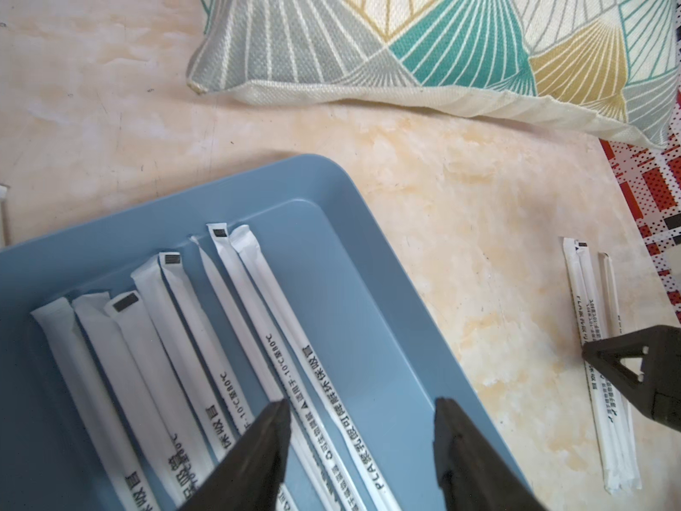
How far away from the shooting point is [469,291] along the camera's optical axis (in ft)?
0.827

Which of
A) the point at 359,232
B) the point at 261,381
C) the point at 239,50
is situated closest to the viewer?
the point at 239,50

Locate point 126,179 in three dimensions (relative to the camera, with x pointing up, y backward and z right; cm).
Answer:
(4.2, -17.9, -12.5)

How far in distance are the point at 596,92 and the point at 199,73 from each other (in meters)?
0.298

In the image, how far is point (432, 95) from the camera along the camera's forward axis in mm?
191

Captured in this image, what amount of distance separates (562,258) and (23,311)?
44.2cm

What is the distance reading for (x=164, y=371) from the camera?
154 mm

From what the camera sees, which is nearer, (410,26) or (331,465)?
(410,26)

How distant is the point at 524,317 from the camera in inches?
10.54

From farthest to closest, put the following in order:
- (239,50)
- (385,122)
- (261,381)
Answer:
(385,122) → (261,381) → (239,50)

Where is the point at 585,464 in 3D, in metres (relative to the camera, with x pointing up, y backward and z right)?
(-0.175, -0.242, 0.218)

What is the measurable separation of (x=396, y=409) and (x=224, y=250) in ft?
0.486

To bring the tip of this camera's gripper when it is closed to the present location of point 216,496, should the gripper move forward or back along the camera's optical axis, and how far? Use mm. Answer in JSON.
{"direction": "back", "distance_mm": 35}

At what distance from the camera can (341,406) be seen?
180 mm

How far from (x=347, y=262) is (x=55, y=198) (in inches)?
6.59

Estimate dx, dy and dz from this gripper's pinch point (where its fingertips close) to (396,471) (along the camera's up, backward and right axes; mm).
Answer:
(-79, -86, 29)

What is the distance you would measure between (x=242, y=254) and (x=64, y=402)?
0.100m

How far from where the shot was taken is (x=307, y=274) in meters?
0.199

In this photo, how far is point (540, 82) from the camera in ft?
0.677

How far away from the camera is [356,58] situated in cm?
14.8

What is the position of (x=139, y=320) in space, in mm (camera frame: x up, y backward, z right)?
(-31, -156, -103)

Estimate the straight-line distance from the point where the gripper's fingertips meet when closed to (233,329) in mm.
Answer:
103

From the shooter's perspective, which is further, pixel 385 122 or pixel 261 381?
pixel 385 122

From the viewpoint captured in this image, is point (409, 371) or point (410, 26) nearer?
point (410, 26)

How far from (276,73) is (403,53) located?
7.0 cm

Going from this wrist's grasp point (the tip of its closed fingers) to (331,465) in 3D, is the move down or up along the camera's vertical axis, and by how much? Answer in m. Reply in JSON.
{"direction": "down", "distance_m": 0.064}

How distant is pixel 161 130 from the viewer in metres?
0.194
